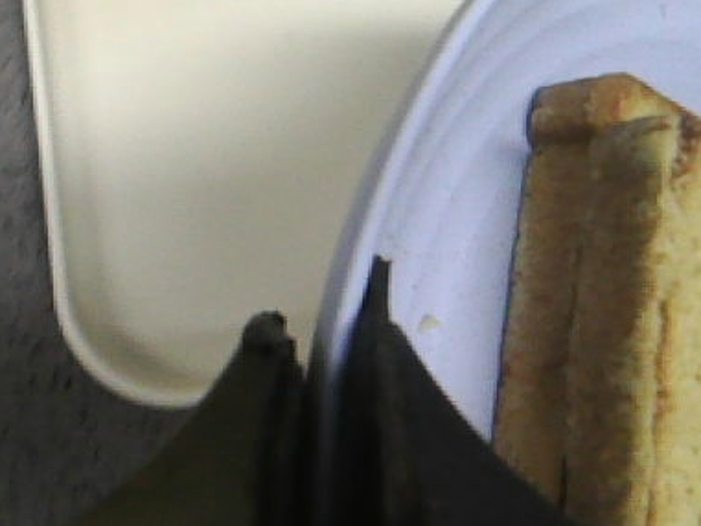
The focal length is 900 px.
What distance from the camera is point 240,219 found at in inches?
11.08

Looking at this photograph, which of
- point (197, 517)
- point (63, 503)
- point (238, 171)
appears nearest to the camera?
point (197, 517)

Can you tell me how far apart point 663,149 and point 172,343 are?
15.5cm

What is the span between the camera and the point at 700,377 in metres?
0.155

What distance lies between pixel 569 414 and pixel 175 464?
9.4 centimetres

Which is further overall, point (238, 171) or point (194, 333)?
point (238, 171)

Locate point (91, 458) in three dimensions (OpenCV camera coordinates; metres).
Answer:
(-0.070, 0.052, 0.248)

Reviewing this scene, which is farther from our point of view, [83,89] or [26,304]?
[83,89]

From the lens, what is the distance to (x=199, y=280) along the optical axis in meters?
0.271

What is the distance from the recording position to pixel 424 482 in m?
0.081

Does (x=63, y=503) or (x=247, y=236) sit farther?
(x=247, y=236)

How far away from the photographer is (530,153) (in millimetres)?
183

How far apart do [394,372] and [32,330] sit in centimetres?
17.6

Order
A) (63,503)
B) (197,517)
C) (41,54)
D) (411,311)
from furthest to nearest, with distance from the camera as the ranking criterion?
(41,54) > (63,503) > (411,311) > (197,517)

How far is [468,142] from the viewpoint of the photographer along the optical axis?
172 mm

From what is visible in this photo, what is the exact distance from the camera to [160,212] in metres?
0.273

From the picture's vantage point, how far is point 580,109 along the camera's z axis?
6.73 inches

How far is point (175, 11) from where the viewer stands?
293 millimetres

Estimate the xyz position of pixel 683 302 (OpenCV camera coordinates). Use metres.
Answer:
(0.056, 0.006, 0.154)

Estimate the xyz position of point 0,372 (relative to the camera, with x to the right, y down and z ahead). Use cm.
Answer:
(-9.4, 2.9, 24.6)

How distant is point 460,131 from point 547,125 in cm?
2.0

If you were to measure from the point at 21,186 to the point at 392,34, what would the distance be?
14.2 cm

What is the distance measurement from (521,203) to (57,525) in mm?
148
